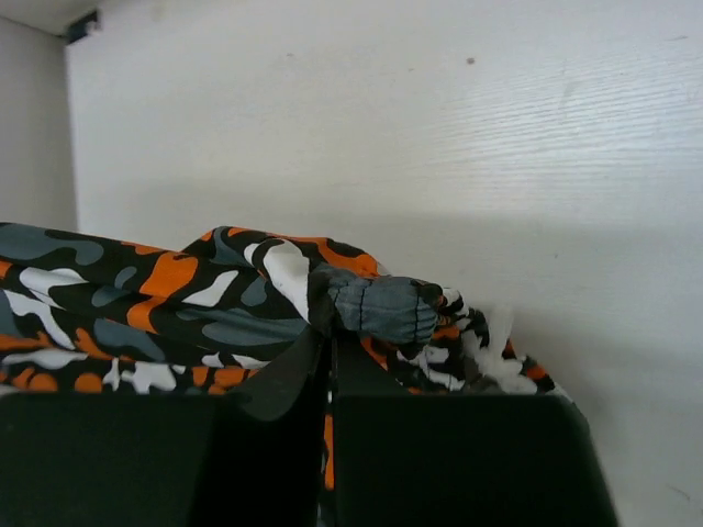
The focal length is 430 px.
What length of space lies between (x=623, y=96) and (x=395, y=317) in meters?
0.30

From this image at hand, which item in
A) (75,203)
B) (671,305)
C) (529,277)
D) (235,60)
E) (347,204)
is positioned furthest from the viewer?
(75,203)

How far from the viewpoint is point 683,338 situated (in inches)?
11.94

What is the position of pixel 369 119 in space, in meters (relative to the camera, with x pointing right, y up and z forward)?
(0.018, 0.150, 0.425)

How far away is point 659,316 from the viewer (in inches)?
12.19

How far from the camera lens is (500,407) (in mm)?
33

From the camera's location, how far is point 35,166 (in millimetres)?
752

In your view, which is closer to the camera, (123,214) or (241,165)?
(241,165)

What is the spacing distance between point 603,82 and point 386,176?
0.631 feet

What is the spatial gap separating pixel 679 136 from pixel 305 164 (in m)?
0.33

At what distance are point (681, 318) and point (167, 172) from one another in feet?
2.00

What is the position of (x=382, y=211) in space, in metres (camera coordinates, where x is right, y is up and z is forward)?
(0.031, 0.058, 0.426)

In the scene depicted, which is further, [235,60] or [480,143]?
[235,60]

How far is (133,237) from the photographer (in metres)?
0.67

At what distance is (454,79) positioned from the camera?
0.38 meters

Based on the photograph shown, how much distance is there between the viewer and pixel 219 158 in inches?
21.58

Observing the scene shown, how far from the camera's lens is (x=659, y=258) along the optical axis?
0.31 m

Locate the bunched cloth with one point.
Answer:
[374,302]
